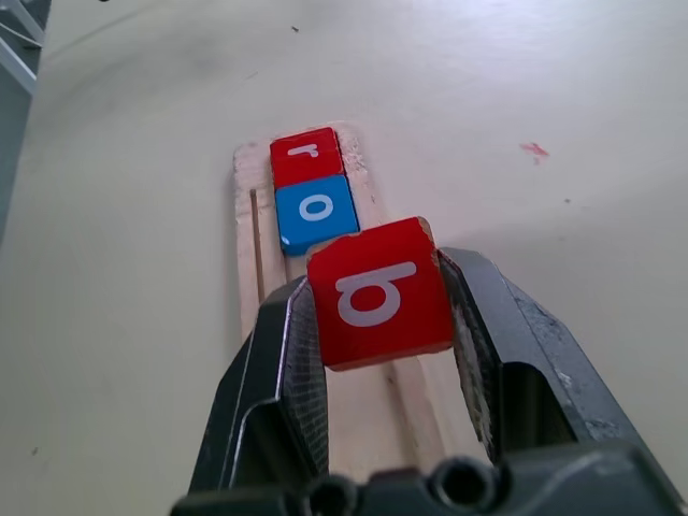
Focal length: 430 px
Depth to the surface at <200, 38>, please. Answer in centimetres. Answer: It's about 26 centimetres away.
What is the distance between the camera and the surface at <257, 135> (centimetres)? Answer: Somewhere near 21 centimetres.
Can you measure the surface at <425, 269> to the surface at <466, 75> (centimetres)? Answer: approx 16 centimetres
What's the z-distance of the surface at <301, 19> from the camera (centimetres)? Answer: I'd say 26 centimetres.
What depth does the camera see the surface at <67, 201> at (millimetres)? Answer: Depth: 199 millimetres.
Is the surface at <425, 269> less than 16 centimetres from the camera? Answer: Yep
